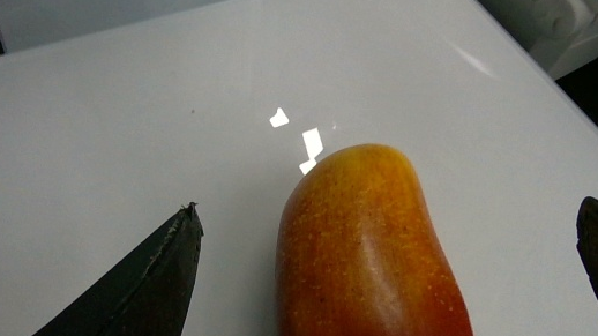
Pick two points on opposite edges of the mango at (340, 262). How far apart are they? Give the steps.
Actual size ≈ 5.5 cm
Edges: (276, 262), (447, 262)
Size in the image = 447 − 276 = 171 px
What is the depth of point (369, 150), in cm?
17.4
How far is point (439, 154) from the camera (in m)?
0.24
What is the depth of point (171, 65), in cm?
24.0
